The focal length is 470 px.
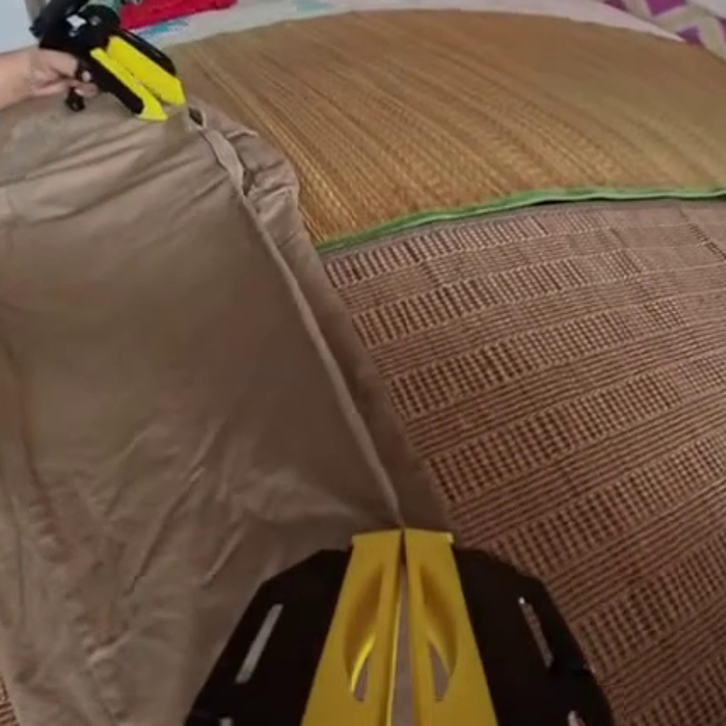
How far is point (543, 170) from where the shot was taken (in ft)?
2.041

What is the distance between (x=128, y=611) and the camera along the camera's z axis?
0.285m

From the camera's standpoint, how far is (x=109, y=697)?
0.248 metres

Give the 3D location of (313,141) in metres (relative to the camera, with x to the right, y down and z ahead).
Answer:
(-0.071, -0.310, 0.659)

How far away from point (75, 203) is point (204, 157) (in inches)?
6.87

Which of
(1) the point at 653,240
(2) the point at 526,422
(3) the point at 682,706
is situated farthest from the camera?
(1) the point at 653,240

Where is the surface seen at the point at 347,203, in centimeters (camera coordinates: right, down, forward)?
(-1.9, -18.3, 55.4)

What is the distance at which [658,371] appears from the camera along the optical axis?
1.323 ft

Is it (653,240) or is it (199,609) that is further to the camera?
(653,240)

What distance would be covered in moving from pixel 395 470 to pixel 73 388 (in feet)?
0.987

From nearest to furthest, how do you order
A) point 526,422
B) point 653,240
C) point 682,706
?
point 682,706
point 526,422
point 653,240

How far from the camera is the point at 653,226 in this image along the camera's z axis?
560 mm

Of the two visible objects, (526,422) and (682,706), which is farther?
(526,422)

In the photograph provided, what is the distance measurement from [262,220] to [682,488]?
47.2 centimetres

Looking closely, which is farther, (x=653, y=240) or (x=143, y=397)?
(x=653, y=240)

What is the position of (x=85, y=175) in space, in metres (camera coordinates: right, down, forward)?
(-0.375, -0.284, 0.610)

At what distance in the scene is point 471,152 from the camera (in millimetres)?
648

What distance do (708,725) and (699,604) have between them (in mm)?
92

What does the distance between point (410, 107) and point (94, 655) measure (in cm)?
82.0

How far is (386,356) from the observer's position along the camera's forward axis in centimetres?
40.7

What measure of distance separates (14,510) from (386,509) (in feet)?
1.022

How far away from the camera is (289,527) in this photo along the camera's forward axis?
31.6 centimetres

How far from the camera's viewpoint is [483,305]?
0.445 meters
